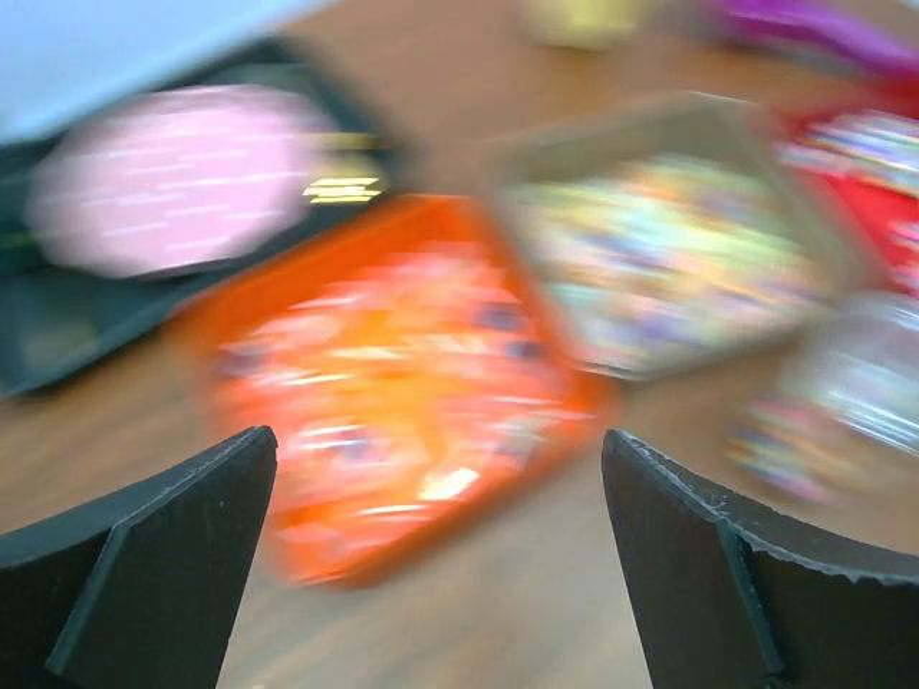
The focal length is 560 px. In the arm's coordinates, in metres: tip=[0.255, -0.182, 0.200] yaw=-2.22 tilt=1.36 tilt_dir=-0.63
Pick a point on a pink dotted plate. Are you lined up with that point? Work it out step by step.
Pink dotted plate: at (180, 180)
Spot straight below the gripper: (473, 558)
Error right in the image ≈ -0.230 m
Error up in the image ≈ 0.283 m
Image right, in the arm's axes = (cos(yaw), sin(yaw)) = (cos(-2.22), sin(-2.22)) = (-0.605, -0.797)
Image up, in the arm's axes = (-sin(yaw), cos(yaw)) = (0.797, -0.605)
Move = error right · image right + error up · image up = -0.230 · (-0.605, -0.797) + 0.283 · (0.797, -0.605) = (0.365, 0.012) m
Target = tip + move = (0.255, -0.182) + (0.365, 0.012) = (0.620, -0.170) m
Length of the move = √(0.365² + 0.012²) = 0.365 m
Lined up (within 0.02 m)? 0.365 ≥ 0.02, so no
